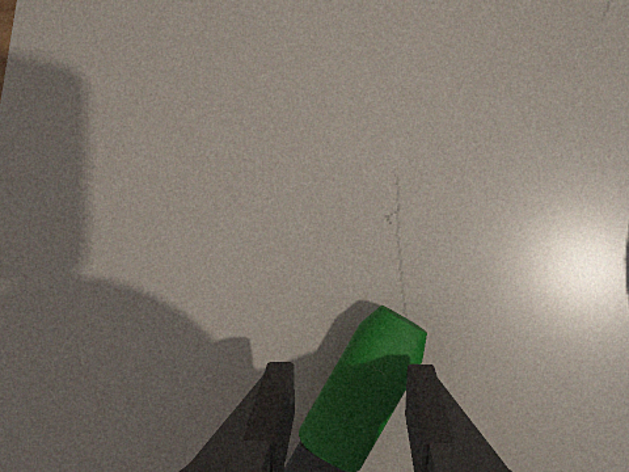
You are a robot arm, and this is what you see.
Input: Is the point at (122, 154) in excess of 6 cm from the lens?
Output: yes
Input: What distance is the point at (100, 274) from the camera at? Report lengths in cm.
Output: approximately 12.6 cm
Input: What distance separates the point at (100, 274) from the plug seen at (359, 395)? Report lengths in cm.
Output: approximately 6.9 cm
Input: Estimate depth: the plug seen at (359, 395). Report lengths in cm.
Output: approximately 10.9 cm
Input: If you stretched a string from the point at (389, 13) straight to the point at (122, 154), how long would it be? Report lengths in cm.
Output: approximately 7.3 cm
